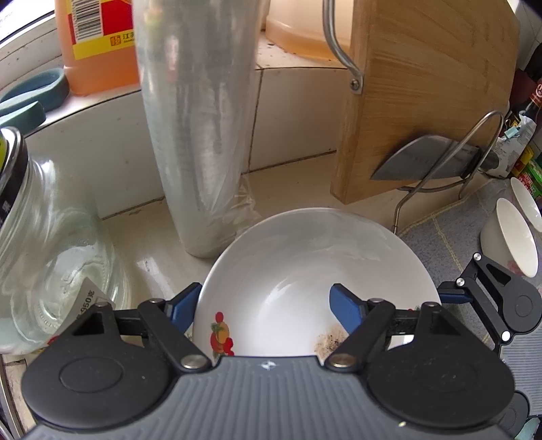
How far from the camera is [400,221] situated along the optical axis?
236mm

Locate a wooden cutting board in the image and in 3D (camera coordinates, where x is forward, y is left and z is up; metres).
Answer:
(430, 84), at (0.125, -0.111, 0.098)

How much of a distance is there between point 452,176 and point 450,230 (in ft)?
0.217

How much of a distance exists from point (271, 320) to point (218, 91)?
0.141m

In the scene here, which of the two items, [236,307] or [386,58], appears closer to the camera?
[386,58]

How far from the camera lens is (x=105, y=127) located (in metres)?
0.129

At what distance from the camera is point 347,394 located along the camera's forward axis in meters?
0.045

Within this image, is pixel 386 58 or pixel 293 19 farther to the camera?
pixel 293 19

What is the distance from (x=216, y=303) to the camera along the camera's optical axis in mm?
144

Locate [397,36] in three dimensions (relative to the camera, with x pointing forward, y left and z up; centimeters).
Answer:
(9.4, -7.1, 10.5)

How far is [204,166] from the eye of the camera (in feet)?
0.383

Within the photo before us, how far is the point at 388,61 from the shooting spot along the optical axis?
0.340 feet

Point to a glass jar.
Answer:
(44,254)

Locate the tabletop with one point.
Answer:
(162, 243)

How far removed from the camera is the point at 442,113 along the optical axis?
148mm

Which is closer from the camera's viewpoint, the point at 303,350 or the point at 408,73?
the point at 408,73

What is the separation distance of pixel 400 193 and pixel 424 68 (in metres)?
0.164

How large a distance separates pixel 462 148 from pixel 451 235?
4.31 inches

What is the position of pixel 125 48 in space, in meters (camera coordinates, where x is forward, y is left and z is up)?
(0.099, 0.081, 0.103)

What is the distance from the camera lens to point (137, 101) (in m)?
0.127
